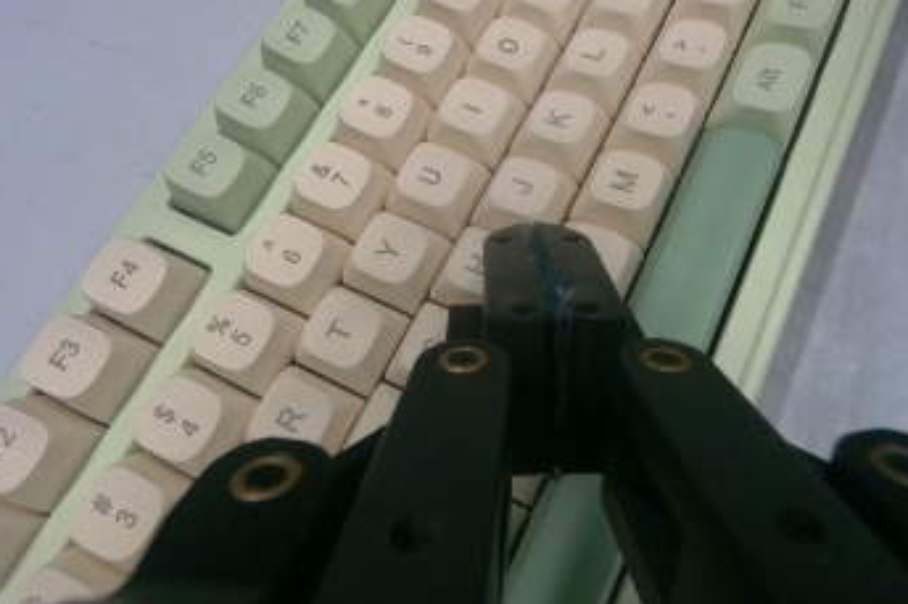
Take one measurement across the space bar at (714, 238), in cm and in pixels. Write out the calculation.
Actual size ≈ 1.7 cm
Opposite edges: (666, 219), (746, 251)
Apparent size = √((746 - 666)² + (251 - 219)²) = 86 px
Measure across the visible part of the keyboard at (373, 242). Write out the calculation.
Actual size ≈ 18.5 cm
Opposite edges: (24, 354), (864, 86)
Apparent size = √((864 - 24)² + (354 - 86)²) = 882 px
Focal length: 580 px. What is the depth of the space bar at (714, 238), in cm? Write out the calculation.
Distance = focal length · actual size / apparent size = 580 · 1.7 / 86 = 11.5 cm
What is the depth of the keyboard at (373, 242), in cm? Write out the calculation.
Distance = focal length · actual size / apparent size = 580 · 18.5 / 882 = 12.2 cm
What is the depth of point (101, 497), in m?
0.103
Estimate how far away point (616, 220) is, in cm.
11.5
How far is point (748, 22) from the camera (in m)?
0.134
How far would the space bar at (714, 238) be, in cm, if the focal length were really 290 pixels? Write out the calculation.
Distance = focal length · actual size / apparent size = 290 · 1.7 / 86 = 5.7 cm
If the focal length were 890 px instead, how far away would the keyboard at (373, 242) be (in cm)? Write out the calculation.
Distance = focal length · actual size / apparent size = 890 · 18.5 / 882 = 18.7 cm
